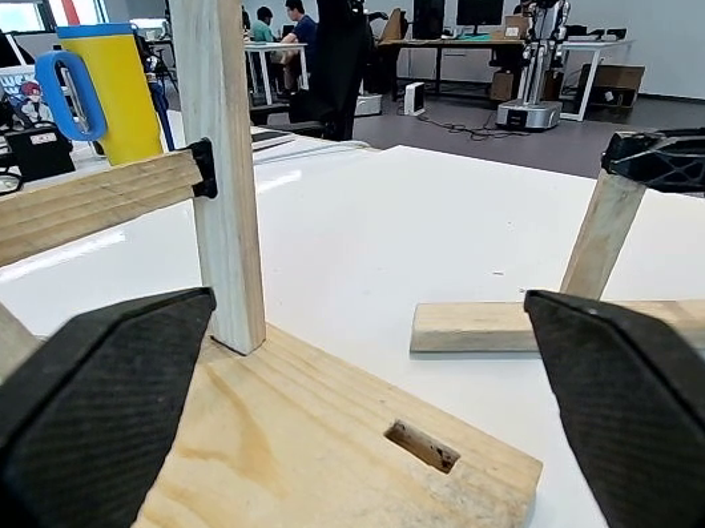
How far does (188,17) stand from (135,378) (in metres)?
0.206

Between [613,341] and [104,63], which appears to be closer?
[613,341]

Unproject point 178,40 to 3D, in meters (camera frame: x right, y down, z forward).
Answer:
(-0.089, -0.115, 0.213)

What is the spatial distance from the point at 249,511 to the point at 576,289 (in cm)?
23.5

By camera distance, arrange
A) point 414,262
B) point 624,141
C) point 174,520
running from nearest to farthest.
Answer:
1. point 174,520
2. point 624,141
3. point 414,262

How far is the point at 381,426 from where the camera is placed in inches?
7.95

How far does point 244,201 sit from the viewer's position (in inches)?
9.24

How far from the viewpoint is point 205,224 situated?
241mm

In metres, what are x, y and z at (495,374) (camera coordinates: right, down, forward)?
(0.092, 0.071, 0.256)

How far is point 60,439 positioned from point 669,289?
415mm

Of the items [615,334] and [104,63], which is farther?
[104,63]

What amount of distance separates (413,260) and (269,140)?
20.41 inches

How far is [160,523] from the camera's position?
16.8 centimetres

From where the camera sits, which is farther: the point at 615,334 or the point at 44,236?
the point at 44,236

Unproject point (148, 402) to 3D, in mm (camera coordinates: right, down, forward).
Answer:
(-35, 24, 70)

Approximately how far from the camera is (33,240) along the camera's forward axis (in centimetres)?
17.0

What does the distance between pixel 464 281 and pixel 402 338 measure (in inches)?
3.87

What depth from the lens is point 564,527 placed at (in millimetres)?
178

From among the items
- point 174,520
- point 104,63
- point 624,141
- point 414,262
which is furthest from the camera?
point 104,63

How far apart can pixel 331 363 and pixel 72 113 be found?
1.558 ft

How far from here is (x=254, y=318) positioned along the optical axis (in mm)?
253

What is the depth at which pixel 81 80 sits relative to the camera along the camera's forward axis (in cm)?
49.4

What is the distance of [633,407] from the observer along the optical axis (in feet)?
0.191
